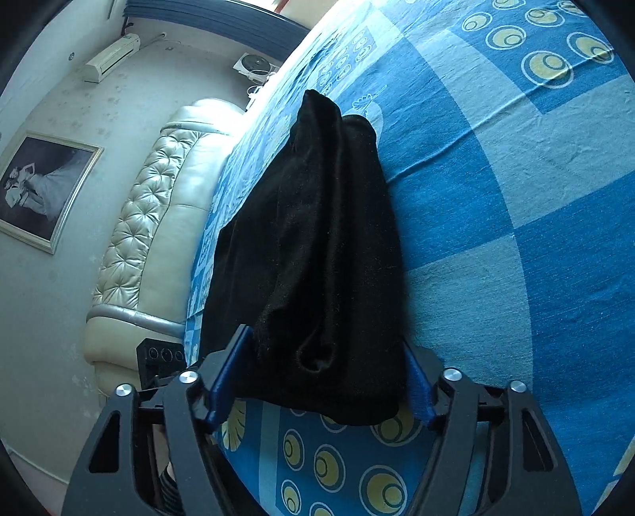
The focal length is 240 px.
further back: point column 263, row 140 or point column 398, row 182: point column 263, row 140
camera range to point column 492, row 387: 63 mm
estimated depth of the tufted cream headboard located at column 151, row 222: 1040 mm
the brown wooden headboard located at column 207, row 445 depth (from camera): not in the image
